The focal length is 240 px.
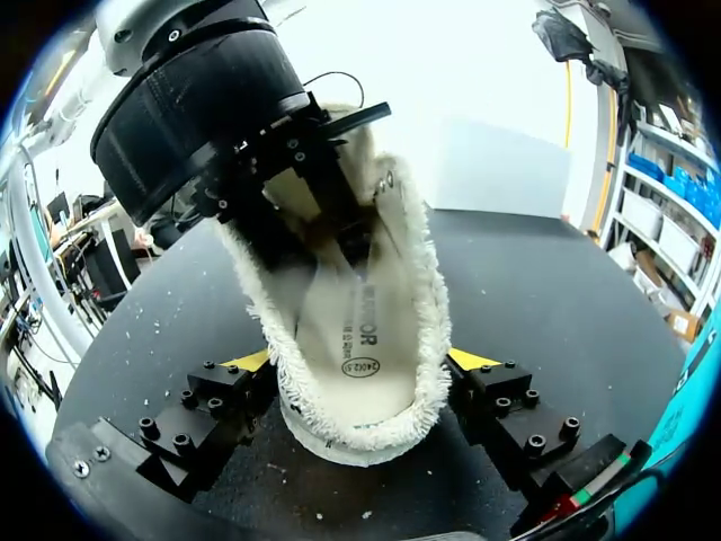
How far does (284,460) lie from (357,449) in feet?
0.130

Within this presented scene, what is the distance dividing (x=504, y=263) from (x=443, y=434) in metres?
0.182

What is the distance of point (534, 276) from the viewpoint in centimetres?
19.0

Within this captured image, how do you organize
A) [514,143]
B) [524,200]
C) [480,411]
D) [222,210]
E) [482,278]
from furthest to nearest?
[524,200] → [514,143] → [482,278] → [222,210] → [480,411]

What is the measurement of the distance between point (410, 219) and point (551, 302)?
0.526 ft

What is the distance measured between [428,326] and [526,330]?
103 millimetres

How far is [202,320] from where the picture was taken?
0.492 feet

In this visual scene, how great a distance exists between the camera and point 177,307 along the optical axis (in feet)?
0.525

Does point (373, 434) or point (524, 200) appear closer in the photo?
point (373, 434)

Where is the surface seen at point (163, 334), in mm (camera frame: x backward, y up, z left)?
(-134, -52, 156)

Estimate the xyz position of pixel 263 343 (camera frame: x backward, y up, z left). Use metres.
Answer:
(-0.137, -0.047, 0.063)

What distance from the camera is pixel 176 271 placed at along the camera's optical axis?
0.678 ft

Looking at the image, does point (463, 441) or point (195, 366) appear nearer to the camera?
point (463, 441)

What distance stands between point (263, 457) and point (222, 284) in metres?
0.153

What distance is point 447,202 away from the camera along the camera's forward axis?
331mm

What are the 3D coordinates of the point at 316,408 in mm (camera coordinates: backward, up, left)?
(-76, -52, 17)

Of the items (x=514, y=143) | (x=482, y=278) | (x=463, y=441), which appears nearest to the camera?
(x=463, y=441)

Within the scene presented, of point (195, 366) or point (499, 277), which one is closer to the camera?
point (195, 366)

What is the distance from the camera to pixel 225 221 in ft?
0.366

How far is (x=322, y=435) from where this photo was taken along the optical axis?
0.073 m

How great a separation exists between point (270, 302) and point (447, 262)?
16.7cm

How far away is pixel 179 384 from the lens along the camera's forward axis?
102 millimetres

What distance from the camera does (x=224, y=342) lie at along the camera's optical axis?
5.32 inches
